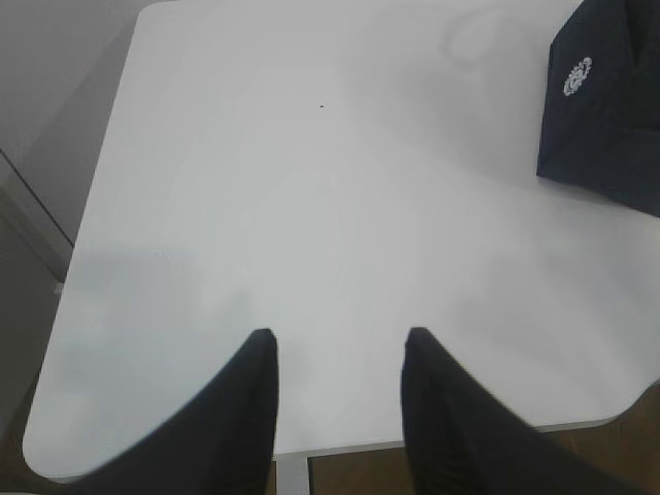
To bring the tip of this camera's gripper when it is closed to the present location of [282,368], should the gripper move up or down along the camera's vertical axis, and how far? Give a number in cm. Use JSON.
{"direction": "down", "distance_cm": 6.7}

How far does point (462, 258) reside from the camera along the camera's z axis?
0.42 meters

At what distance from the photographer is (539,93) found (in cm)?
53.9

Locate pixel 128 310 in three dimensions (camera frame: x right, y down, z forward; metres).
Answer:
(-0.157, 0.063, 0.398)

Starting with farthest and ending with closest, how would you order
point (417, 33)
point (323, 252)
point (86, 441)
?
point (417, 33) → point (323, 252) → point (86, 441)

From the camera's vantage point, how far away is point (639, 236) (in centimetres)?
42.1

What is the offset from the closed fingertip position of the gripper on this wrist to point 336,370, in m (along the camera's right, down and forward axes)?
(0.002, 0.068, 0.241)

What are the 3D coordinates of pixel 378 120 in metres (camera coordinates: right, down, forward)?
(0.051, -0.114, 0.526)

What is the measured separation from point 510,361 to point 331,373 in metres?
0.13

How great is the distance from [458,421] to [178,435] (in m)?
0.04

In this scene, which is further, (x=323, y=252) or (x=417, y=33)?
(x=417, y=33)

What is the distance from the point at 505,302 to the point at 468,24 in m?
0.39

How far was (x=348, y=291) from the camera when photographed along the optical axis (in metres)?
0.40

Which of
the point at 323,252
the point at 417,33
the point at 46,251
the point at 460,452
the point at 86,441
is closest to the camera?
the point at 460,452

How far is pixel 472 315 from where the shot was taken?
38.4 cm

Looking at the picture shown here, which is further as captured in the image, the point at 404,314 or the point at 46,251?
the point at 46,251

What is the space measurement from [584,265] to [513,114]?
0.610ft

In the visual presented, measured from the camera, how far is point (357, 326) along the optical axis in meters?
0.38

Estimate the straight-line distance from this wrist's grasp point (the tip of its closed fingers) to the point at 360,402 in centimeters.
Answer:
24.3

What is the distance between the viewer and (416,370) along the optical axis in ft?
0.33

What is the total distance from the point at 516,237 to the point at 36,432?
0.39 m

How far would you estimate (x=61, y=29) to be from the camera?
63.3cm

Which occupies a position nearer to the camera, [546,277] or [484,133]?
[546,277]

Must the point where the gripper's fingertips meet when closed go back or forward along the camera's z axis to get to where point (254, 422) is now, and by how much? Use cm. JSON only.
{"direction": "back", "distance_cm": 2.9}

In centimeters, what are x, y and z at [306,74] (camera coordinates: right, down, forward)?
(-2.6, -17.8, 57.9)

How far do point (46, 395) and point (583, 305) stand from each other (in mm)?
394

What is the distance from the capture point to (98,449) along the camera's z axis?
0.34 metres
